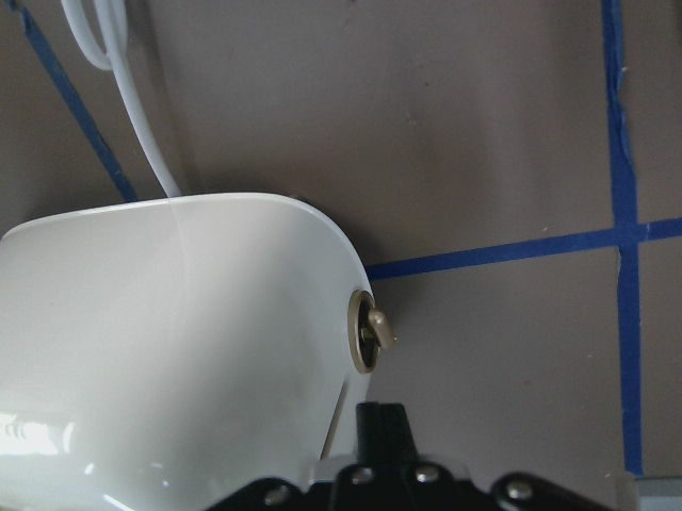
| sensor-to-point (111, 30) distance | 21.4 cm. |
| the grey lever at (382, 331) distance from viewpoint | 22.8 cm. |
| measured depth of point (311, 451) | 17.9 cm. |
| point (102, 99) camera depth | 24.4 cm. |
